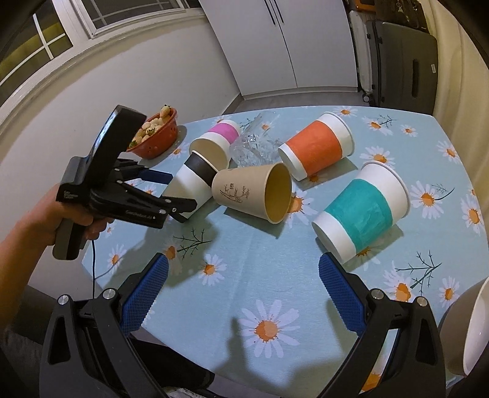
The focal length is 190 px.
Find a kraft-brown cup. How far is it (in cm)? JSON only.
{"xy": [250, 191], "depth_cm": 20.0}
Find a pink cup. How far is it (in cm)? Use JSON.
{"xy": [224, 132], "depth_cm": 30.3}
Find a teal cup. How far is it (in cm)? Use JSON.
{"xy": [360, 211], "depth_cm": 14.0}
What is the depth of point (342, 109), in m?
0.326
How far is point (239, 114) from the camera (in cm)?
44.4
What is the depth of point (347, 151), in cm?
21.6
